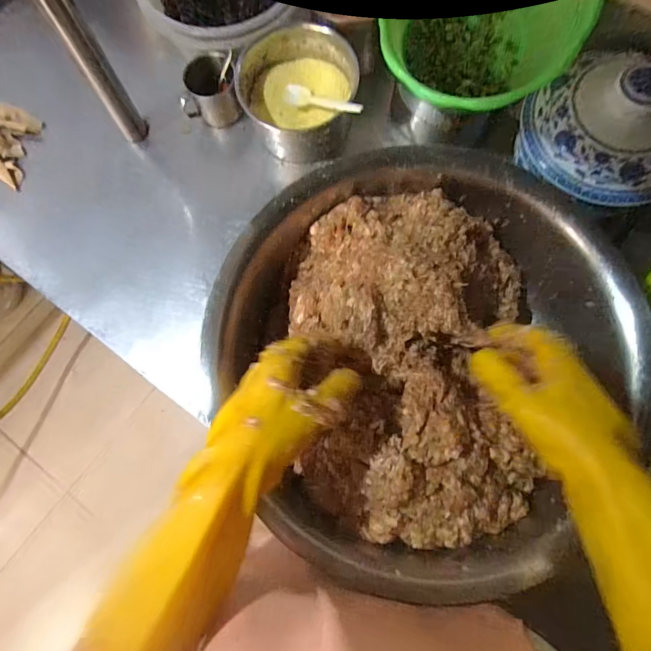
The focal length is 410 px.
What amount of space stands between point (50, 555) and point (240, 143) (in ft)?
5.316

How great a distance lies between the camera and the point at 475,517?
37.5 centimetres

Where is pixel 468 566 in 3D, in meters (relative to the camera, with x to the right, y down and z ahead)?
(0.124, 0.210, 0.355)

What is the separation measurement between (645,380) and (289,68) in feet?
1.879

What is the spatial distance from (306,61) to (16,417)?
1.288 meters

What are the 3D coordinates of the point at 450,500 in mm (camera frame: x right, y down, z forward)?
(112, 158, 368)

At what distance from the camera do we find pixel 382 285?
0.391 metres

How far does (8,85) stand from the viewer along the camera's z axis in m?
0.634

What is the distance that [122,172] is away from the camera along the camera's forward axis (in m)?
0.624

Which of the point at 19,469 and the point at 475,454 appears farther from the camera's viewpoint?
the point at 19,469

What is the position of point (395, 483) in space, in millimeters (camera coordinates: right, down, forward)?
(60, 136, 351)

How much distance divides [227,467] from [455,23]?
1.919 feet

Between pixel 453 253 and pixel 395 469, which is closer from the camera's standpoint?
pixel 395 469

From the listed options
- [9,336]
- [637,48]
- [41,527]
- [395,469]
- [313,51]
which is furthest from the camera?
[41,527]

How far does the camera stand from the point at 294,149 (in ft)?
1.864

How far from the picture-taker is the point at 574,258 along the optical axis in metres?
0.428

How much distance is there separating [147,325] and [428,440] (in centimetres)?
39.2

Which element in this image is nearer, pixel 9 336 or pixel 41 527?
pixel 9 336

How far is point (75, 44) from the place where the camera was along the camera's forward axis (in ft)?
1.540

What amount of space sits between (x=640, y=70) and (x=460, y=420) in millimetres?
385

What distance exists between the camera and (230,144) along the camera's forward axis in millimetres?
632

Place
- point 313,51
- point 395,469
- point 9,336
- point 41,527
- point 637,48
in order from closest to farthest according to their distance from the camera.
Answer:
point 395,469, point 637,48, point 313,51, point 9,336, point 41,527

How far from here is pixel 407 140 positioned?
587 millimetres
